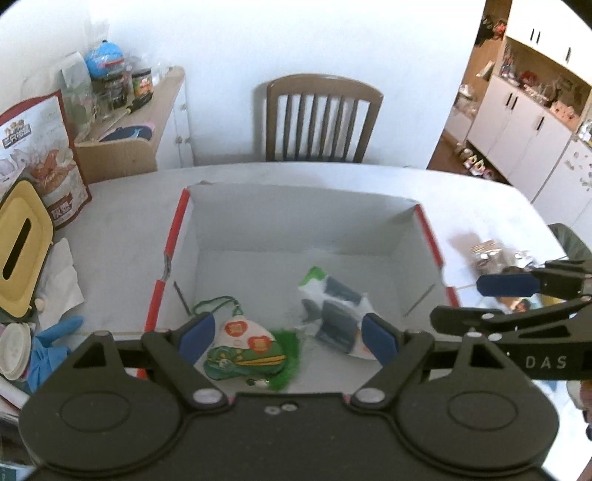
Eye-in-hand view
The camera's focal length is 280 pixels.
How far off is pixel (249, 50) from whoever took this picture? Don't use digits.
seventy-nine centimetres
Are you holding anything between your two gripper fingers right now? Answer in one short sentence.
No, I don't appear to be holding anything between my fingers.
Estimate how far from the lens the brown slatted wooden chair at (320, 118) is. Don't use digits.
one hundred one centimetres
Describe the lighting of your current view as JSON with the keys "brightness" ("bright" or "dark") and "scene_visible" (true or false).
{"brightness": "bright", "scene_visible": true}
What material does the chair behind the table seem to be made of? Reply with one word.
Wood
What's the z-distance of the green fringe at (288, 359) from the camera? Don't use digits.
twenty-seven centimetres
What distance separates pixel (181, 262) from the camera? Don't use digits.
twenty-six centimetres
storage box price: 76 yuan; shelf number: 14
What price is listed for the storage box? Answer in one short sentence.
The storage box is listed at 76 yuan.
